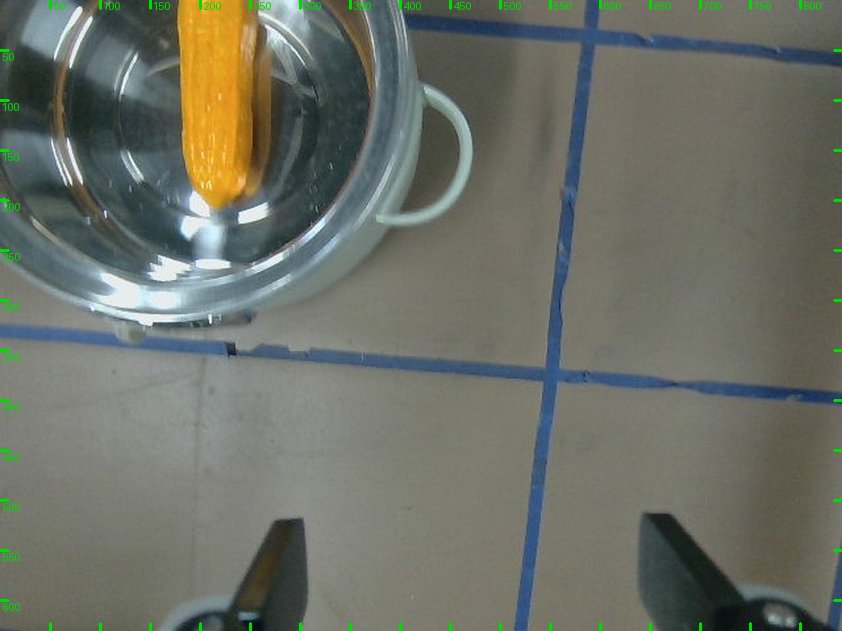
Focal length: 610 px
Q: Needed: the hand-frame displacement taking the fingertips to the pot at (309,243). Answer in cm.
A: 6.7 centimeters left, then 7.7 centimeters up, then 14.4 centimeters forward
